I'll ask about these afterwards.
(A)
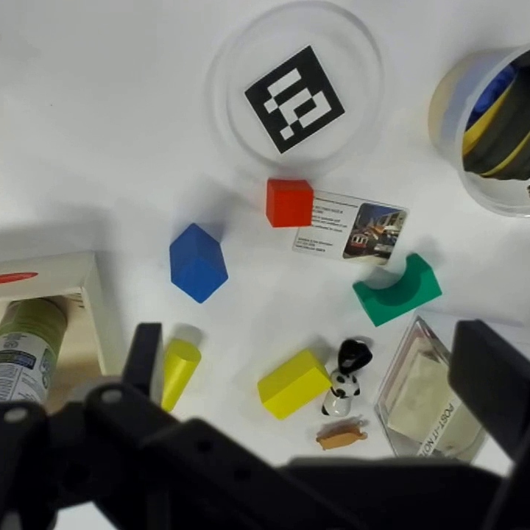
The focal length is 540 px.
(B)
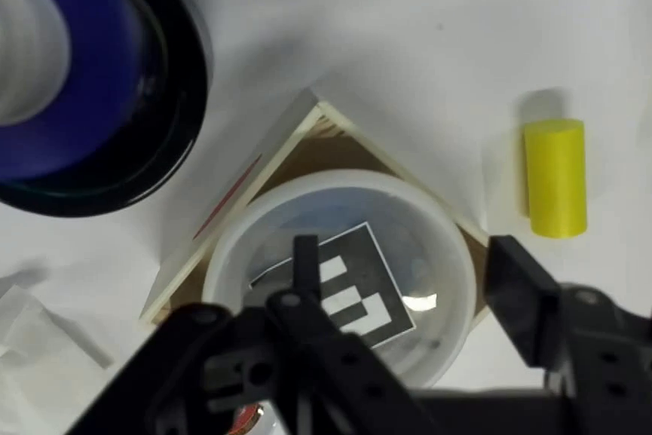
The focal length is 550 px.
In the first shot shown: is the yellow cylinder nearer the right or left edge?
left
